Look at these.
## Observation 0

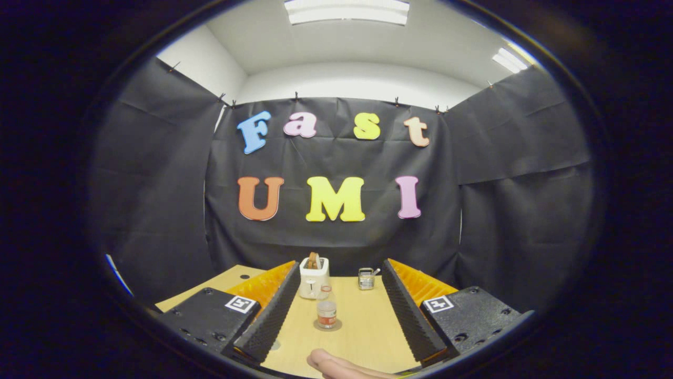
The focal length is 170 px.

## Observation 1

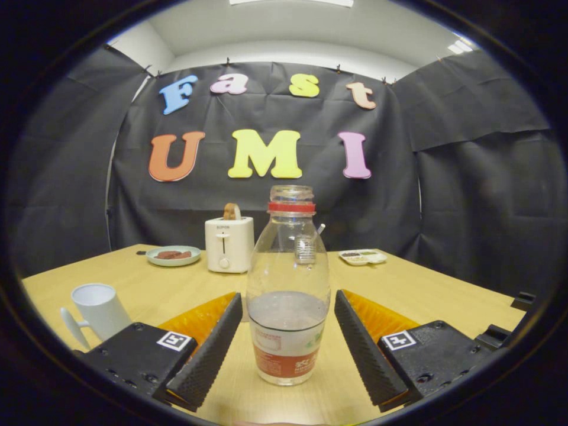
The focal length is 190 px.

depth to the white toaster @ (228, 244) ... 47.5 cm.
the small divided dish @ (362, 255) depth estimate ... 59.1 cm.
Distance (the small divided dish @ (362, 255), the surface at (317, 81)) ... 118.6 cm.
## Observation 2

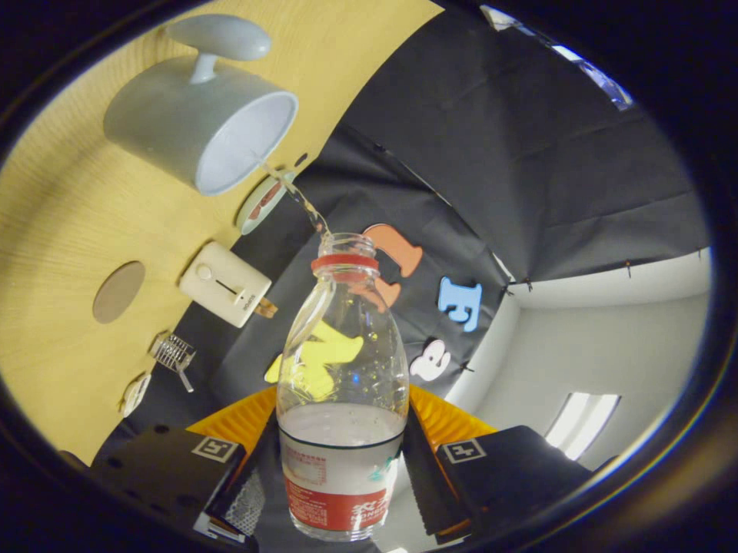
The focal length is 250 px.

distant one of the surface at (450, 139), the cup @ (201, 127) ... The surface at (450, 139).
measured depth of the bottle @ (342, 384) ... 8.5 cm.
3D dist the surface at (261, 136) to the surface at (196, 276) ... 37.5 cm.
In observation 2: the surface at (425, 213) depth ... 110.0 cm.
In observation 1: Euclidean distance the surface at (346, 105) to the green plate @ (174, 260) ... 122.2 cm.
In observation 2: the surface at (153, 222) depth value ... 19.3 cm.
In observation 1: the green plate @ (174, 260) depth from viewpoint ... 50.7 cm.
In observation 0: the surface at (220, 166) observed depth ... 96.4 cm.
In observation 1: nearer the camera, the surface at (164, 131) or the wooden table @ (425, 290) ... The wooden table @ (425, 290).
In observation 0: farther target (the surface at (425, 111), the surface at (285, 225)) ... The surface at (425, 111).
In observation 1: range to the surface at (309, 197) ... 12.4 cm.
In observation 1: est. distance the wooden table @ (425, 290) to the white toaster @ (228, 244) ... 50.0 cm.
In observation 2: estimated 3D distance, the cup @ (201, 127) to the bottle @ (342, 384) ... 12.3 cm.
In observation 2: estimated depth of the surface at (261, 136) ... 10.8 cm.
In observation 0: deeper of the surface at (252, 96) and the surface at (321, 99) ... The surface at (252, 96).
